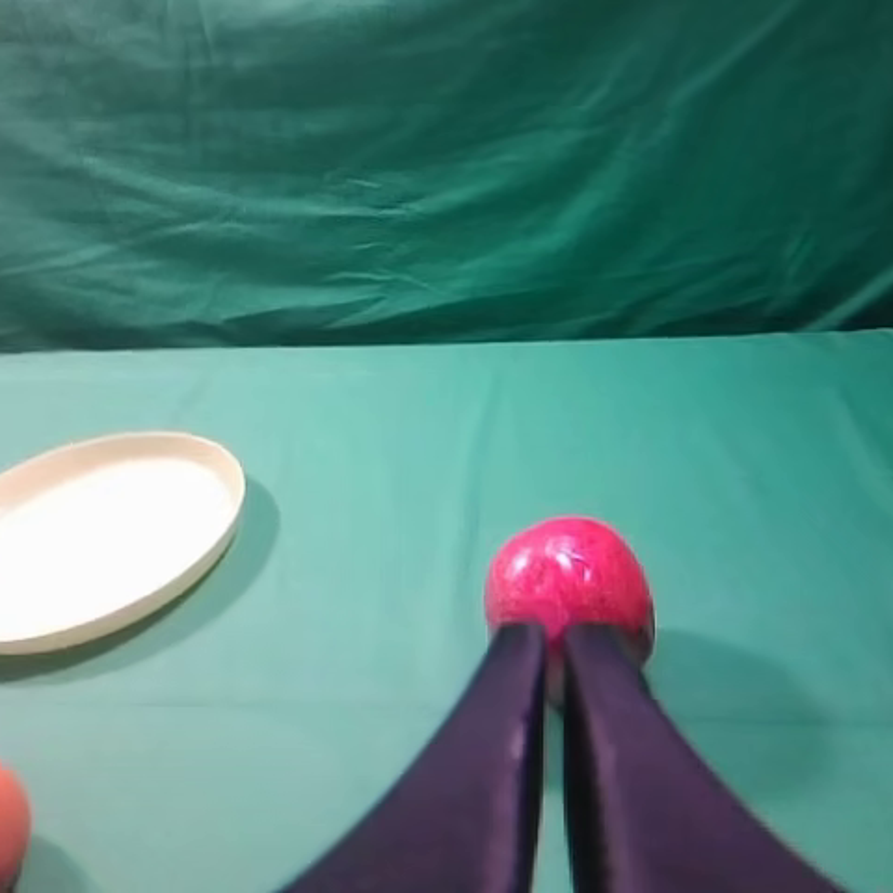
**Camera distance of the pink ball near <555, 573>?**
The depth is 38.9 cm.

